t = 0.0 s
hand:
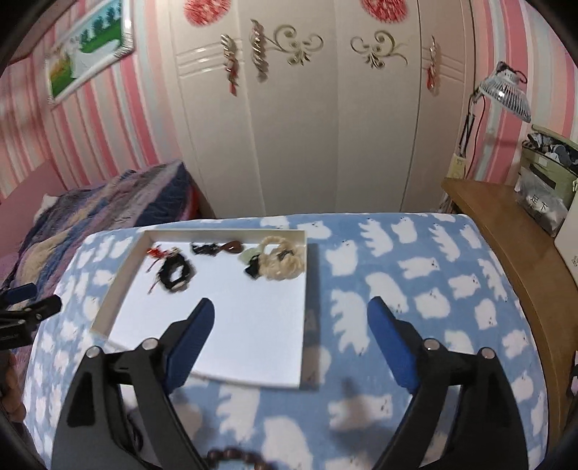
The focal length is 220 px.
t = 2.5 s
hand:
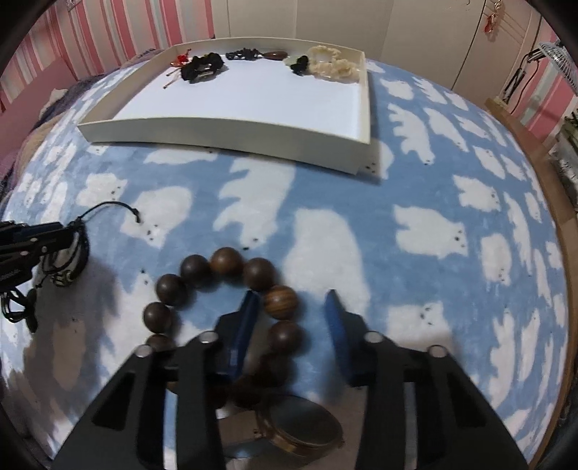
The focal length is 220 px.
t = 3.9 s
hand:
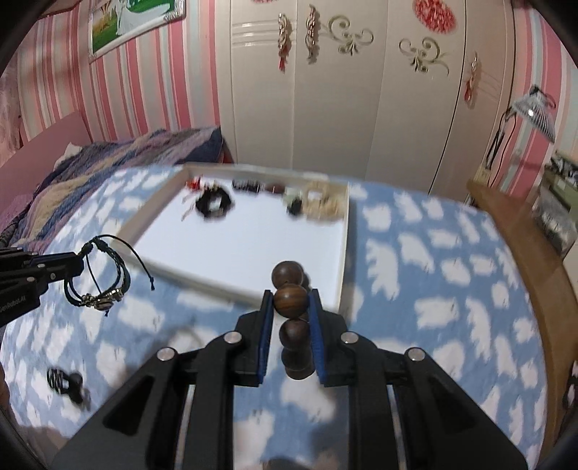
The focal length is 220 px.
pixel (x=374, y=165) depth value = 1.08 metres
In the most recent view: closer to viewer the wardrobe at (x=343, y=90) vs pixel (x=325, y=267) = Pixel (x=325, y=267)
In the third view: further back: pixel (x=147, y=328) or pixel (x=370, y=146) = Pixel (x=370, y=146)
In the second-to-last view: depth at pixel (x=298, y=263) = 0.13 metres
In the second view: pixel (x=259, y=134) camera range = 0.15 metres
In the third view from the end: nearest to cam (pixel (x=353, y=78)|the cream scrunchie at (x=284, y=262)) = The cream scrunchie at (x=284, y=262)
